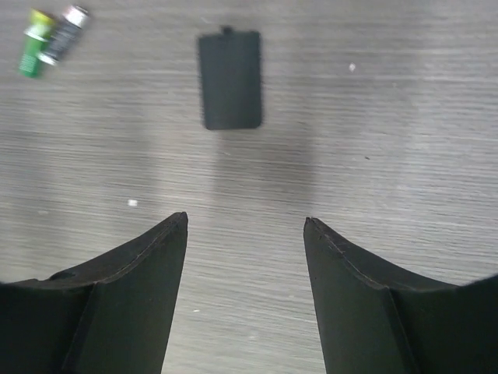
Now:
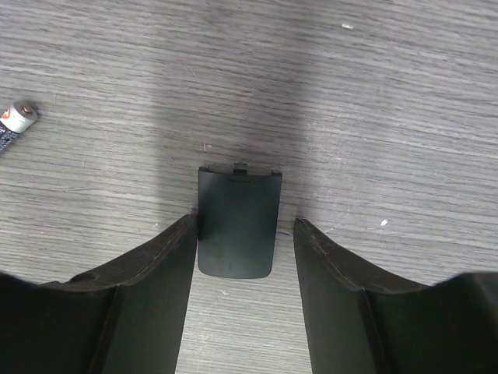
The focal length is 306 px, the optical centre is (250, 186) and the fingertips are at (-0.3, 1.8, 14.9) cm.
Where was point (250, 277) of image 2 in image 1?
[244, 126]
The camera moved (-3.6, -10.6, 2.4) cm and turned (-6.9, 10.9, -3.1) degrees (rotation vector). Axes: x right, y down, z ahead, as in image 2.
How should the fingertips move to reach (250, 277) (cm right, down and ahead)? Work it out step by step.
Same point in image 1: (244, 126)
Lens distortion: small
Corrected for the turn = (244, 126) rotated by (6.9, -10.9, 3.1) degrees = (188, 83)
Shift in y = 83 − 277 = -194 px
Pixels from centre = 83 − 186 = -103 px
Depth = (focal length × move down − pixels from centre × move ahead) ÷ shift = (306 × (-10.6) − (-103) × 2.4) ÷ (-194) = (-3243.6 − (-247.2)) ÷ (-194) = -2996.4 ÷ (-194) = 15.4 cm
Right of the camera = (x − centre x) × depth ÷ focal length = (250 − 250) × 15.4 ÷ 306 = 0.0 cm
Down from the camera = (y − centre y) × depth ÷ focal length = (277 − 186) × 15.4 ÷ 306 = 4.6 cm
Offset = (right, down, depth) − fingertips = (0.0, 4.6, 15.4) − (-0.3, 1.8, 14.9) = (0.3, 2.8, 0.5) cm
Between the fingers? no
